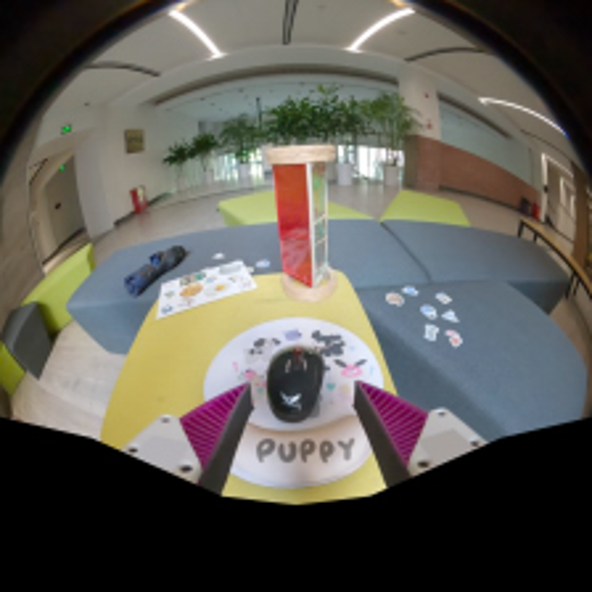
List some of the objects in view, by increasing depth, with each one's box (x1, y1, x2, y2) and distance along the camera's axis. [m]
1. black computer mouse: [267, 346, 325, 423]; 0.223 m
2. red wooden display stand: [267, 145, 336, 288]; 0.283 m
3. small sticker: [420, 304, 439, 320]; 0.419 m
4. small sticker: [386, 293, 404, 307]; 0.457 m
5. lime green stool: [219, 190, 373, 227]; 1.121 m
6. lime green stool: [381, 190, 470, 227]; 1.122 m
7. green potted plant: [367, 92, 420, 185]; 2.831 m
8. framed wall picture: [124, 130, 145, 153]; 3.223 m
9. red fire extinguisher box: [130, 185, 148, 214]; 3.913 m
10. green potted plant: [219, 114, 262, 180]; 4.613 m
11. green potted plant: [188, 132, 219, 185]; 4.676 m
12. green potted plant: [164, 140, 190, 190]; 4.696 m

